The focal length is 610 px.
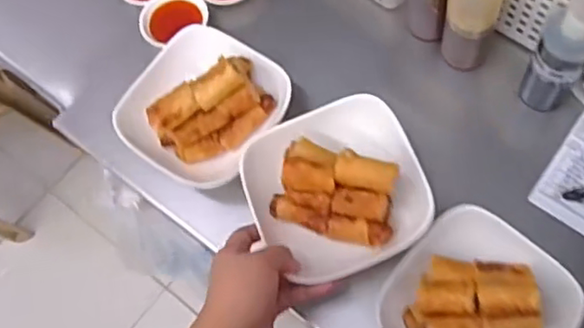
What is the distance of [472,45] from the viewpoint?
0.602 meters

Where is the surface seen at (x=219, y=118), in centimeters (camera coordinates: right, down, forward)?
(-6.8, -4.4, 60.2)

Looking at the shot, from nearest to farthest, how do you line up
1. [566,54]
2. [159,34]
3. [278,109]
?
[566,54] → [278,109] → [159,34]

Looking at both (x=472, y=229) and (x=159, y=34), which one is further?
(x=159, y=34)

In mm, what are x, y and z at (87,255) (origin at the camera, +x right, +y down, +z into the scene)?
(-501, 228, 1599)

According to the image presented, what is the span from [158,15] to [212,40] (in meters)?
0.085

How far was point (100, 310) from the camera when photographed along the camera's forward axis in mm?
1595

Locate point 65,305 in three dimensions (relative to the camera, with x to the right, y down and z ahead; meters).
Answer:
(-0.549, 0.348, 1.587)

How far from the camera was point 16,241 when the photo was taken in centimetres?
158.3

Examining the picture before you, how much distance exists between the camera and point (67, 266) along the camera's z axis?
62.73 inches

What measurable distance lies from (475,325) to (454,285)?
0.038m

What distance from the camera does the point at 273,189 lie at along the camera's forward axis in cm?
55.7

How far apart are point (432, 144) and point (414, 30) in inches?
11.23

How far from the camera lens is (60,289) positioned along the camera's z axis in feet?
5.195

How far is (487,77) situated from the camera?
0.652m

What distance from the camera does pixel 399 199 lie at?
0.535 meters

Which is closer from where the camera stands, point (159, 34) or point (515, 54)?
point (515, 54)

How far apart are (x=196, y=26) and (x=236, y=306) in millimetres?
328

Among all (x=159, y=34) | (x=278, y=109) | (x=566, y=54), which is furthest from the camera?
(x=159, y=34)

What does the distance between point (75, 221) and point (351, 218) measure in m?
1.214

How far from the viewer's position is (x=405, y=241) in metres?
0.510

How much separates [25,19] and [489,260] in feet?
3.514
